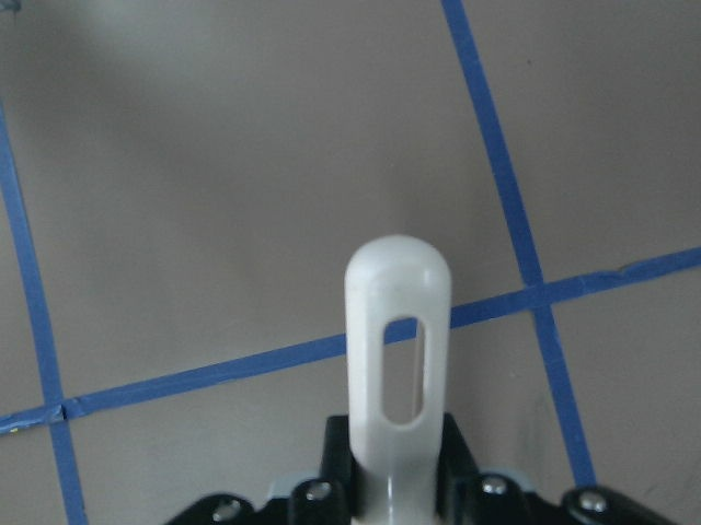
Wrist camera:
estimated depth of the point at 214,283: 0.253m
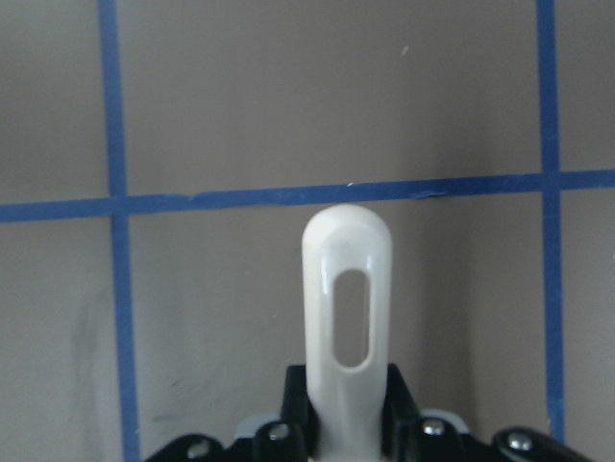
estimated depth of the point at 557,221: 0.241m
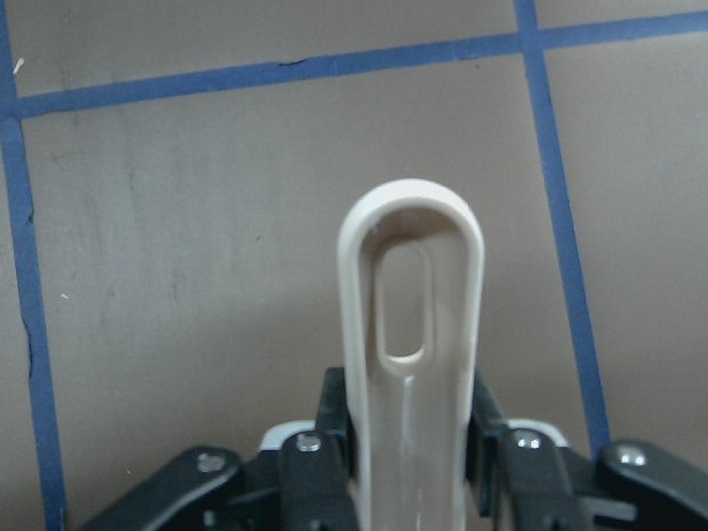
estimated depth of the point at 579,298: 0.241m
